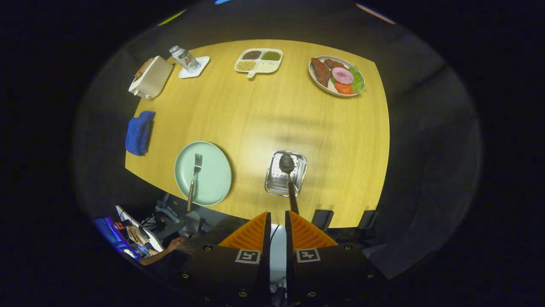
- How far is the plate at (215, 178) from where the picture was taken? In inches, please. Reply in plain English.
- It's roughly 15.4 in from the lens.
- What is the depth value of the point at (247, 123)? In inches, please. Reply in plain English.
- I'd say 15.5 in.
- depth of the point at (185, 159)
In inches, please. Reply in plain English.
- The depth is 15.4 in.
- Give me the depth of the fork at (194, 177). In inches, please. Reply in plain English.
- Approximately 15.1 in.
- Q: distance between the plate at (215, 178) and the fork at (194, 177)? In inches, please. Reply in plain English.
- About 2.9 in, straight-line.
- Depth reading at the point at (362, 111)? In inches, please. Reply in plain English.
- Roughly 14.8 in from the viewpoint.
